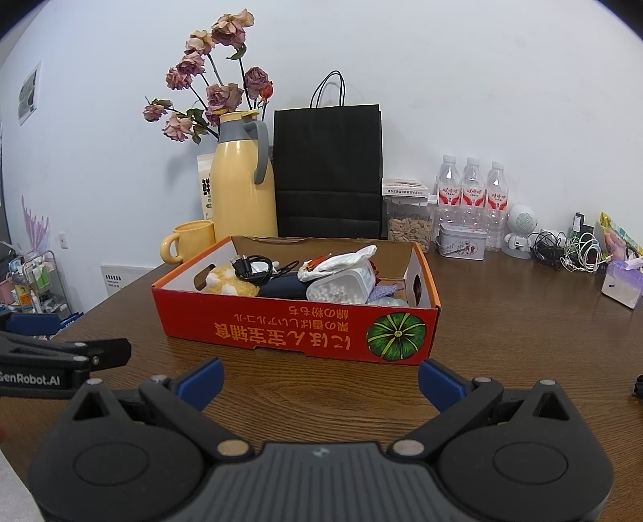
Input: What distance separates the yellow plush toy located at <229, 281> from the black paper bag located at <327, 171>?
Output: Approx. 38.4cm
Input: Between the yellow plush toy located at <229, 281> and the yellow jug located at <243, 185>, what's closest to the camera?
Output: The yellow plush toy
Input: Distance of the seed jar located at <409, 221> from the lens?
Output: Approx. 61.5cm
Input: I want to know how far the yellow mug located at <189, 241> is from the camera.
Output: Approx. 58.9cm
